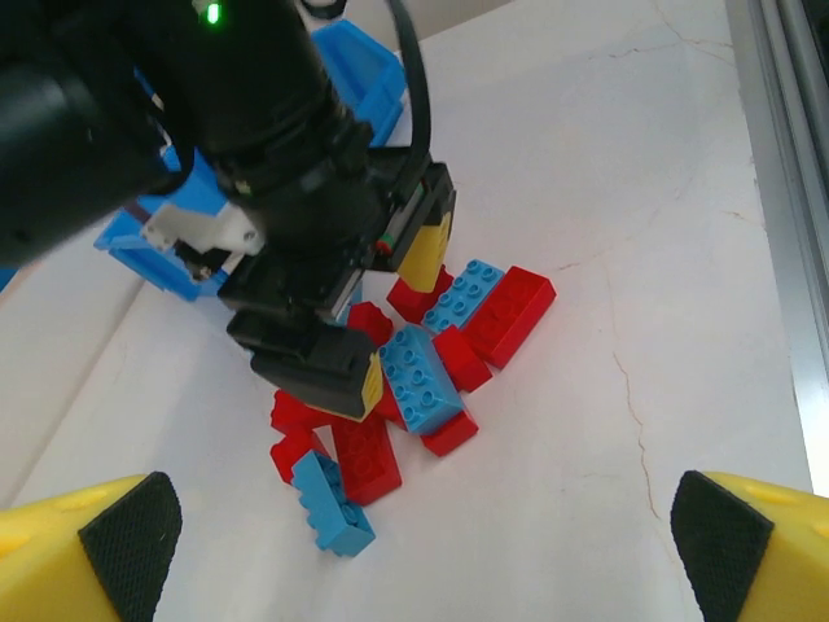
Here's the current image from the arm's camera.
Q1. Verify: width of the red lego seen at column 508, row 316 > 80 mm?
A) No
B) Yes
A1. A

